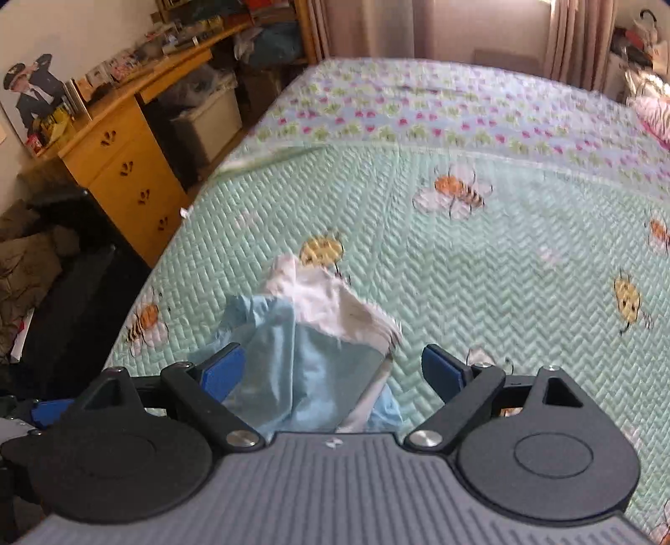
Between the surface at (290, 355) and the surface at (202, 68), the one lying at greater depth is the surface at (202, 68).
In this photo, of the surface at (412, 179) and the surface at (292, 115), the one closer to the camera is the surface at (412, 179).
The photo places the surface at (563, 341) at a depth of 38 centimeters.
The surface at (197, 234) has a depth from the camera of 60 centimeters.
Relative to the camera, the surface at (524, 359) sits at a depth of 38 centimeters.
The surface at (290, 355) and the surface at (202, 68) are 193 centimeters apart.
